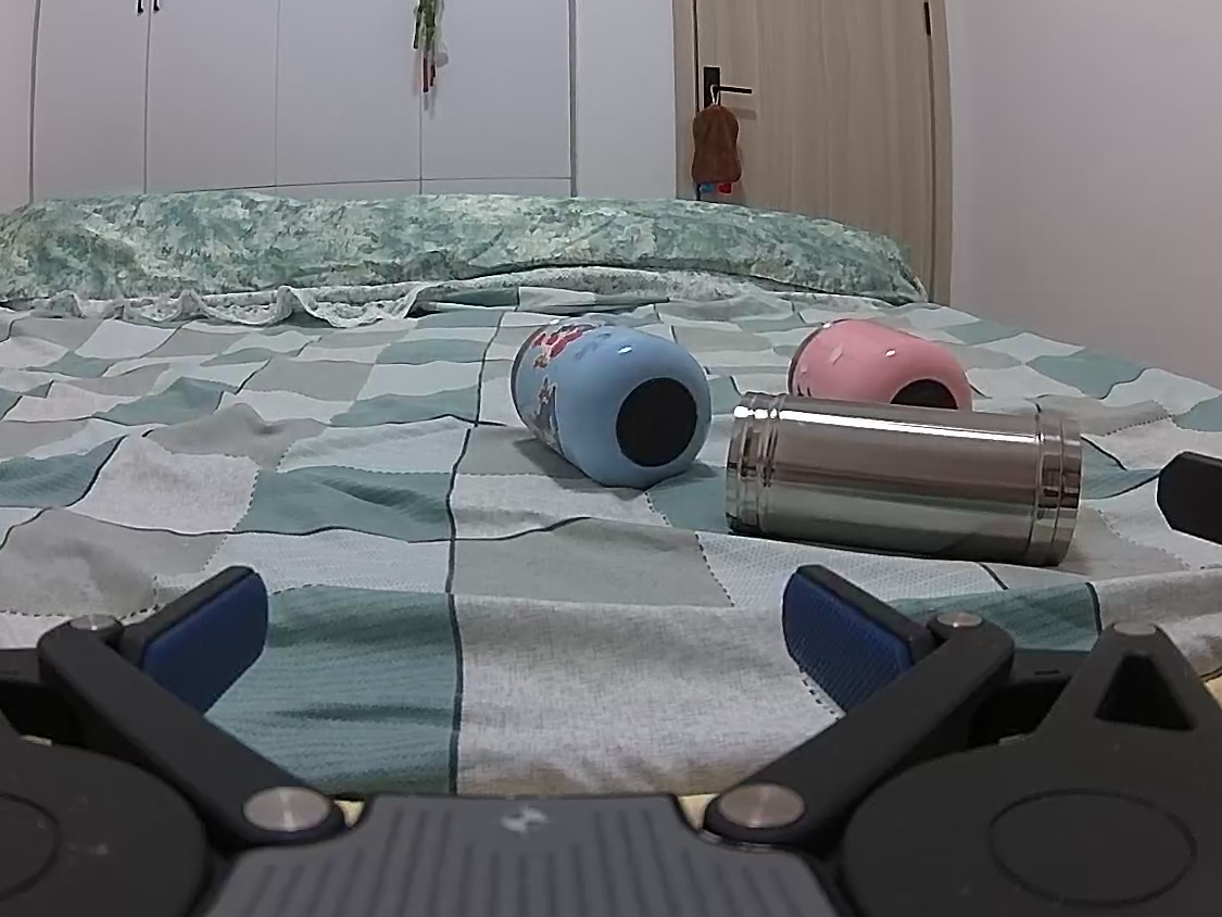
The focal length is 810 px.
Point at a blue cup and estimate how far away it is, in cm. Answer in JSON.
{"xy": [614, 404], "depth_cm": 39.3}
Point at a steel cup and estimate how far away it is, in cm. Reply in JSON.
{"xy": [902, 480], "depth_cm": 29.6}
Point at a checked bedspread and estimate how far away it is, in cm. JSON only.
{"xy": [315, 475], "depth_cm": 40.2}
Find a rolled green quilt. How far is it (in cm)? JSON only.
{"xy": [369, 241], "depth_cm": 117.4}
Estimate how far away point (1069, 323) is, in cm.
181.2
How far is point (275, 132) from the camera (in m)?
2.222
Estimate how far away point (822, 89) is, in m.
2.261
